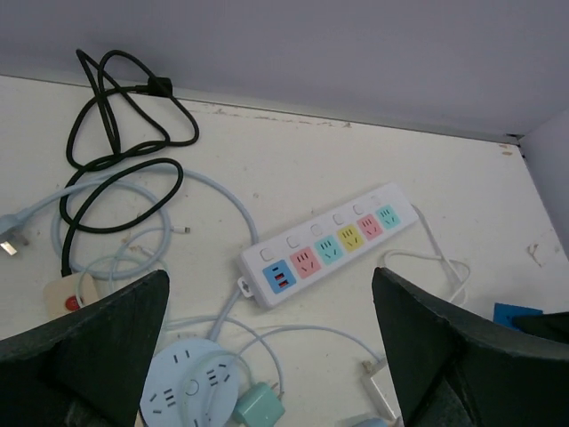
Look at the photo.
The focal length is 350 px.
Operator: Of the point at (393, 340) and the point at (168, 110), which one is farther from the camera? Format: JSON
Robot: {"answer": "point at (168, 110)"}
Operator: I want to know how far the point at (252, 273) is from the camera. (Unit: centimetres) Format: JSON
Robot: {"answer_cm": 41.5}
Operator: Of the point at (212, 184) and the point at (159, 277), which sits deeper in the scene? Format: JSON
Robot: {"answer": "point at (212, 184)"}
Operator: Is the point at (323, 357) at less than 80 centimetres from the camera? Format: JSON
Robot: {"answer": true}
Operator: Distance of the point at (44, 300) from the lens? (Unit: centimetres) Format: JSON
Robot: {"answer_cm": 34.6}
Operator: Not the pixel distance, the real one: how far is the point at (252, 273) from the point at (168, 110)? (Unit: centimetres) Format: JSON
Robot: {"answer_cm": 28.4}
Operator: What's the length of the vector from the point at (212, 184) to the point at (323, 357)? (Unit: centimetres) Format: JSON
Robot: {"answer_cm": 27.5}
